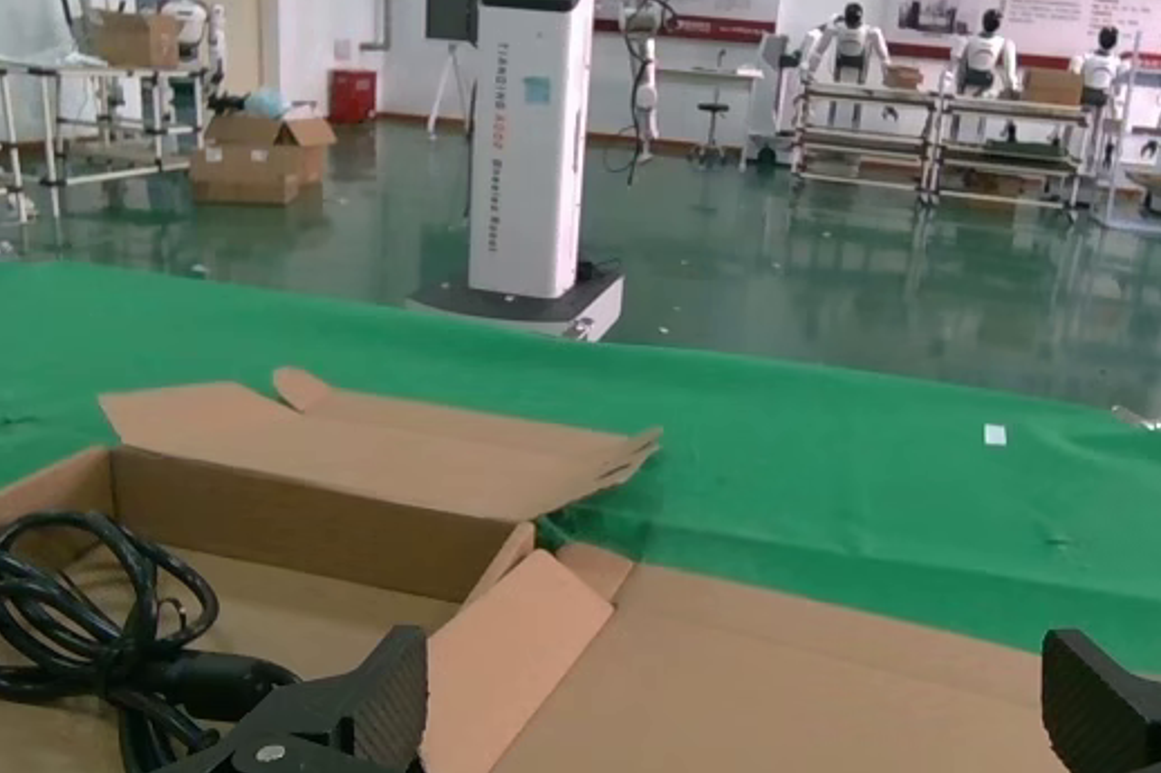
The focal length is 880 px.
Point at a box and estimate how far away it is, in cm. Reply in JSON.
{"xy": [252, 157], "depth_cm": 484.2}
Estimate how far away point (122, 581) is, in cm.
44.4
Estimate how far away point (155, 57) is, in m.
4.75
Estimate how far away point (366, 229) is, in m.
4.46
